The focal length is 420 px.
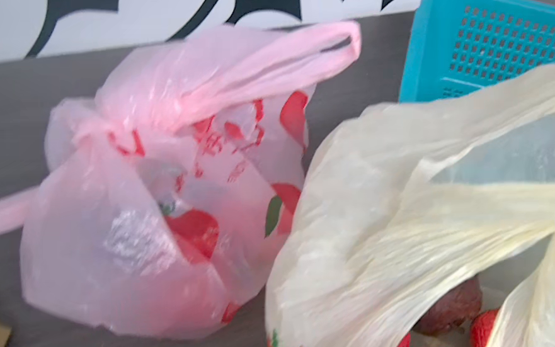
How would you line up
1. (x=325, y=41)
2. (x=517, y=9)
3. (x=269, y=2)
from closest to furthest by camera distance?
(x=325, y=41) → (x=517, y=9) → (x=269, y=2)

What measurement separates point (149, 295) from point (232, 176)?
3.63 inches

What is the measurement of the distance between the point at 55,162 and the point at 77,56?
0.291 m

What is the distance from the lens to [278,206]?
0.338 m

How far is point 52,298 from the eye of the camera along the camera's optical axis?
315 millimetres

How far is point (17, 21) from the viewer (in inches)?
22.18

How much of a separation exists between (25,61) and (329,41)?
0.433 meters

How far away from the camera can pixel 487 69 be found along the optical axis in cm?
50.7

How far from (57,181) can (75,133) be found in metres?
0.031

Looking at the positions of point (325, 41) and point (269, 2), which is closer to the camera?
point (325, 41)

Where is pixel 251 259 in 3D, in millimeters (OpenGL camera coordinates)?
(-17, -63, -340)

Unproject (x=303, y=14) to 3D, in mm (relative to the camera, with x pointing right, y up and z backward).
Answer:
(44, 205, -626)

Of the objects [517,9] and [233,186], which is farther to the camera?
[517,9]

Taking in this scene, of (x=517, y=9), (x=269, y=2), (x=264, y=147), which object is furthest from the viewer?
(x=269, y=2)

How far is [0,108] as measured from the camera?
54.5 centimetres

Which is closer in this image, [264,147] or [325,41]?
[325,41]

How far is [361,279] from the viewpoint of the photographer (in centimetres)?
14.9

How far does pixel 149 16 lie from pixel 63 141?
0.296m

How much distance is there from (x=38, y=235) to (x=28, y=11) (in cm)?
32.9

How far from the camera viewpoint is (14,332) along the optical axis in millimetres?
389

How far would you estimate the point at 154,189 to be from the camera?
0.315 metres

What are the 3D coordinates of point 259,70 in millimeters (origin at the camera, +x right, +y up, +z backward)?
(-8, 65, -310)

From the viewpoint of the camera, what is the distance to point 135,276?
0.986 feet
